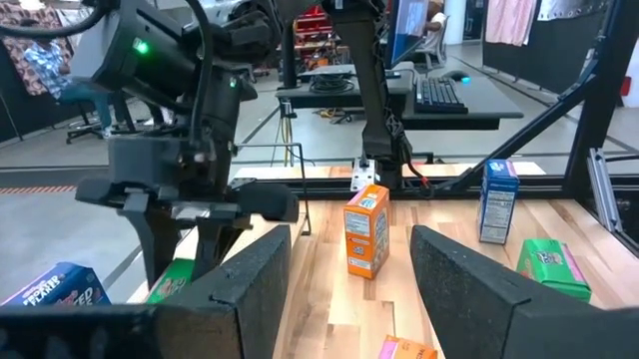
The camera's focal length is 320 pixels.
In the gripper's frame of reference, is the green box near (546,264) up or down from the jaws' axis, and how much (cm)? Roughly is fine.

Just 13cm down.

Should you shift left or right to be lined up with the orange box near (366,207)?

Pretty sure it's right.

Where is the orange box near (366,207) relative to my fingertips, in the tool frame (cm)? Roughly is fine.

You'd move 5cm right, 13cm down and 31cm forward.

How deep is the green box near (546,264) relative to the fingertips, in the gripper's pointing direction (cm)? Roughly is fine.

Approximately 17cm.

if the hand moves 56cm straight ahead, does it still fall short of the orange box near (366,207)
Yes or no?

no

